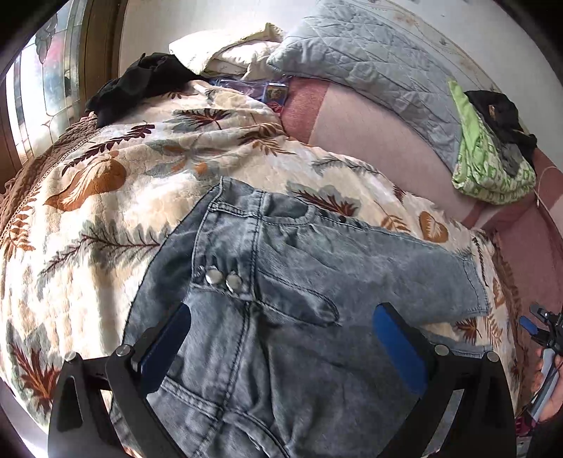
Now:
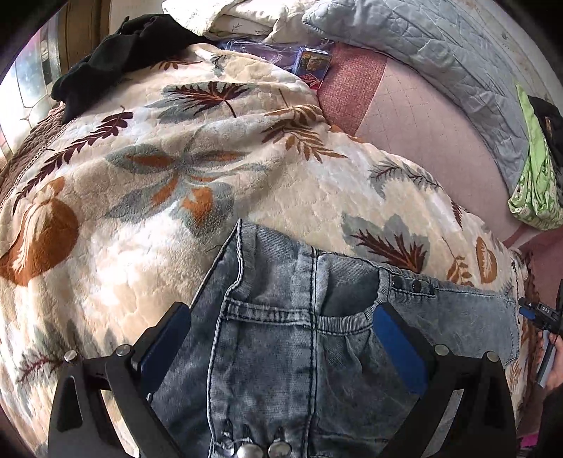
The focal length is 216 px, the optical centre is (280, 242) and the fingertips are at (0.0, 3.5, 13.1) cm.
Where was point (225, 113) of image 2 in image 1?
[215, 128]
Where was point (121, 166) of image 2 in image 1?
[155, 149]
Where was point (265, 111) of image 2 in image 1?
[240, 126]
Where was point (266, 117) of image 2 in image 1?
[241, 129]
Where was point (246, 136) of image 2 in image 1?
[228, 140]
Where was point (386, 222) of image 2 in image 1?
[321, 188]
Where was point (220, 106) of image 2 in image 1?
[212, 124]
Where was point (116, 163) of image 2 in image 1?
[152, 147]
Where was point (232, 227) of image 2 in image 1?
[218, 180]
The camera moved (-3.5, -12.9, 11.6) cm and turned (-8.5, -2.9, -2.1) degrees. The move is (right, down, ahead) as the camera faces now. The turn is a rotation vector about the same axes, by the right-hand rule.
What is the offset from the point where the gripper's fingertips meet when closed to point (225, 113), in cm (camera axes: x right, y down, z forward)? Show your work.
Match in image 1: (215, 128)
Lens distortion: too large to triangulate
Depth by eye ≈ 24.7 cm
Right of the camera ≈ -7.4 cm
Down from the camera ≈ -17.2 cm
Offset = (right, down, depth) - fingertips = (-7.4, -17.2, 24.7) - (0.0, 3.5, 13.1) = (-7.4, -20.7, 11.6) cm
Between the fingers? no
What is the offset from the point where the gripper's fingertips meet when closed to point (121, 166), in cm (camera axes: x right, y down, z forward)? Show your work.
Match in image 1: (155, 149)
Lens distortion: too large to triangulate
Depth by eye ≈ 15.5 cm
Right of the camera ≈ -15.1 cm
Down from the camera ≈ -7.2 cm
Offset = (right, down, depth) - fingertips = (-15.1, -7.2, 15.5) - (0.0, 3.5, 13.1) = (-15.1, -10.7, 2.4) cm
Between the fingers? no
